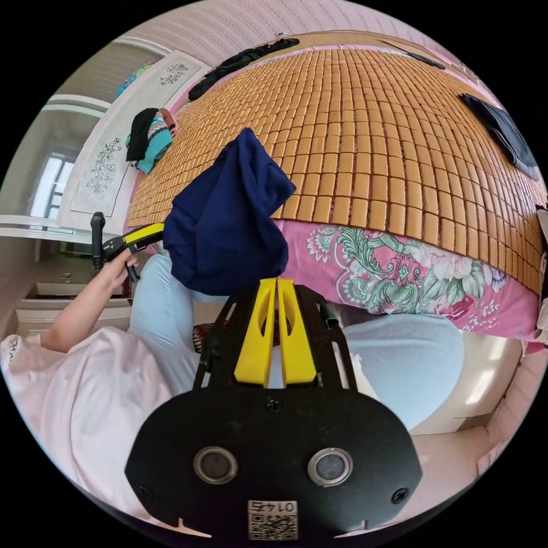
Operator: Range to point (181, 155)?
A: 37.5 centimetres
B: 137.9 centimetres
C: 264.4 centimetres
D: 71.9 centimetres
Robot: A
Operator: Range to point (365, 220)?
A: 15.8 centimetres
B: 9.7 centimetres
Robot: A
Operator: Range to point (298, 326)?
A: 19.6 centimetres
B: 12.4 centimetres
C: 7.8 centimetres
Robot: C
